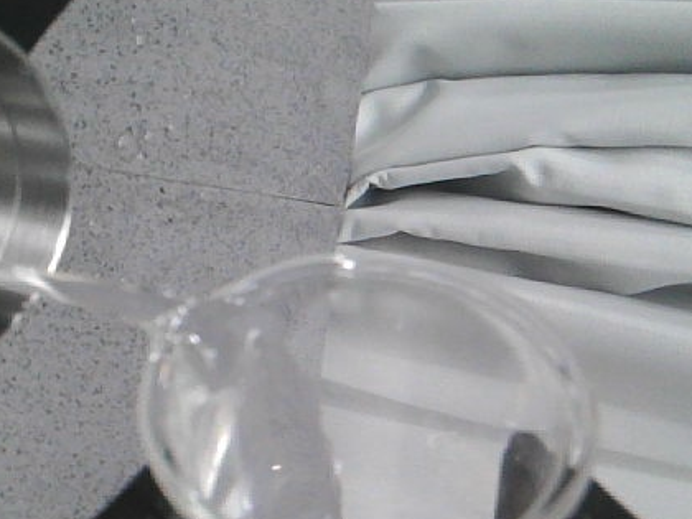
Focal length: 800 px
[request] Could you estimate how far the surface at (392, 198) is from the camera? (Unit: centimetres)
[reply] 57.7 centimetres
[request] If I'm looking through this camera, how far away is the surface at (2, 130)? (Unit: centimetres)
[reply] 11.8 centimetres
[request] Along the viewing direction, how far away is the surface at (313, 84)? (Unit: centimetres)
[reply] 51.9 centimetres
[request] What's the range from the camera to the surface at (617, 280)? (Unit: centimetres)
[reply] 50.5 centimetres
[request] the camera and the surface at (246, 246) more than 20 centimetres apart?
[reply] yes
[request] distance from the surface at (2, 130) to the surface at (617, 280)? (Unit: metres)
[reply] 0.446 metres
